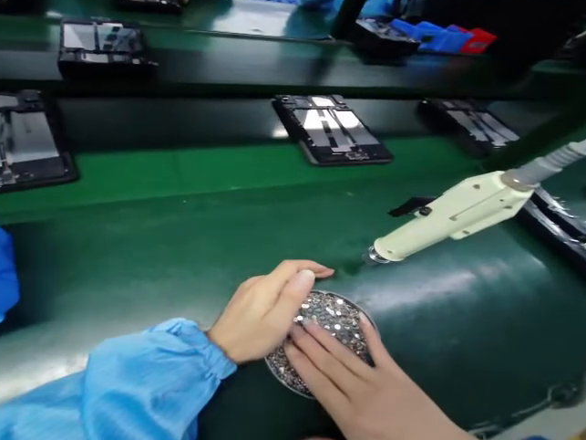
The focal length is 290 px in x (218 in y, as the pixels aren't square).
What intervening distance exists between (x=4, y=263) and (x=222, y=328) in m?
0.216

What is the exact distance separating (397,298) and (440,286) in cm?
6.7

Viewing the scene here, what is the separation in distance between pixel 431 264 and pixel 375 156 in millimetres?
250

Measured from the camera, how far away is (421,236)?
0.270 m

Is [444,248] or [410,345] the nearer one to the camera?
[410,345]

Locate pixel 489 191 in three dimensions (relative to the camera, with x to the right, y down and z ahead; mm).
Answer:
(129, -25, 206)

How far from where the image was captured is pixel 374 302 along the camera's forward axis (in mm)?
338

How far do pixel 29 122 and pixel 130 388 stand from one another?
0.460 meters

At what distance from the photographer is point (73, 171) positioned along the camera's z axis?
0.336 m

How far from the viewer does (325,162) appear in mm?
465

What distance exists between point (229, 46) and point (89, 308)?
0.840 metres

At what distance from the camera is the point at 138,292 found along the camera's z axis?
271 mm

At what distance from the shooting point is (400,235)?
0.931 feet

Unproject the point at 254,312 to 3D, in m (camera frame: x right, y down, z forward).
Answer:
(-0.031, 0.097, 0.229)

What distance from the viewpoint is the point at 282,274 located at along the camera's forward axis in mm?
252

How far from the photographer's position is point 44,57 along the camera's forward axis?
1.438 ft

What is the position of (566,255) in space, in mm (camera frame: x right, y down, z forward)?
(398, 69, 471)

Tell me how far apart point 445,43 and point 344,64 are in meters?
0.345

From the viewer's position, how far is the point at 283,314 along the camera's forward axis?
225mm
